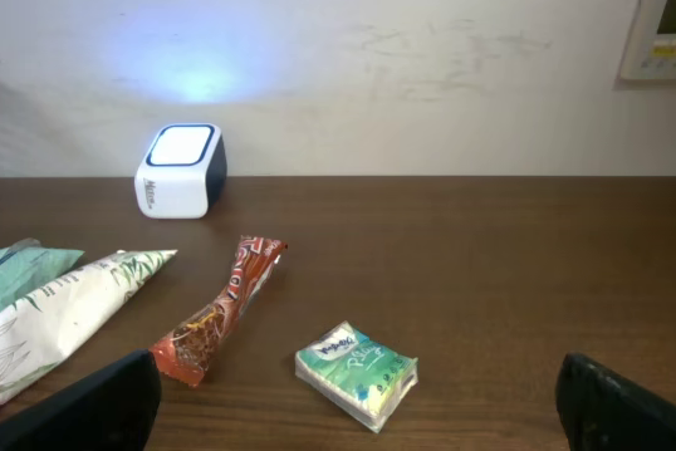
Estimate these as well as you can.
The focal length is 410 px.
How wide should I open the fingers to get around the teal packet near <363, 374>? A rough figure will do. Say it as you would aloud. forty-nine millimetres
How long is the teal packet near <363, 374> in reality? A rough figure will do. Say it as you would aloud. sixty-nine millimetres
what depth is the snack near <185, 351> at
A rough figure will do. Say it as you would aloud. three hundred five millimetres
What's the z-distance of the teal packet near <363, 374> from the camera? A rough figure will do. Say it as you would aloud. two hundred sixty-nine millimetres
